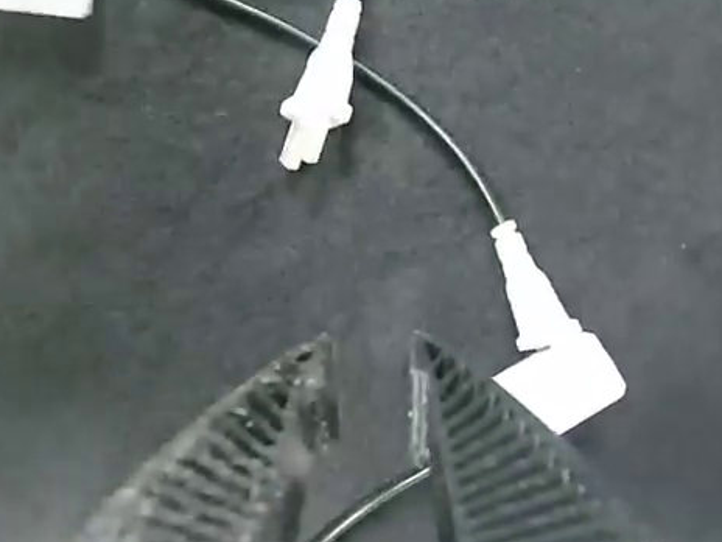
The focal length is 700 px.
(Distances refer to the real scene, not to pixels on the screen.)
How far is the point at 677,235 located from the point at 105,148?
17.9cm

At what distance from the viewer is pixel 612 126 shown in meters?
0.225

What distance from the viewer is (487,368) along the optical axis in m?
0.216

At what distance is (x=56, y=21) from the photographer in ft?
0.700

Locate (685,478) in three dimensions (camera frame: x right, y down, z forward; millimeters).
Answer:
(102, 65, 218)

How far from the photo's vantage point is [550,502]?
0.090 metres

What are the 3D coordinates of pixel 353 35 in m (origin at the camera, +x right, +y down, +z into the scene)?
(-0.002, -0.070, 0.209)

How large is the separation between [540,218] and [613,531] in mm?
146

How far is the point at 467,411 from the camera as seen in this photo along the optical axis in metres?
0.110

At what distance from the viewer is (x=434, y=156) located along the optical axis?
219 mm

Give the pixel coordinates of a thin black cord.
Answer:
(358, 511)

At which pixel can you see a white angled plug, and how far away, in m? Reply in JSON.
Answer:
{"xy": [554, 365], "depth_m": 0.193}

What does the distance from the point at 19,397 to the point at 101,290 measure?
37 mm

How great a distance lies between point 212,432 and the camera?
0.105 metres

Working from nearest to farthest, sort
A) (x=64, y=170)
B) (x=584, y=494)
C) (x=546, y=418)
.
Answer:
(x=584, y=494) < (x=546, y=418) < (x=64, y=170)

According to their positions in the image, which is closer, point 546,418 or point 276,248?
point 546,418

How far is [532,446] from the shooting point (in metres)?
0.101

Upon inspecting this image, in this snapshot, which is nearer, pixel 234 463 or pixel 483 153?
pixel 234 463
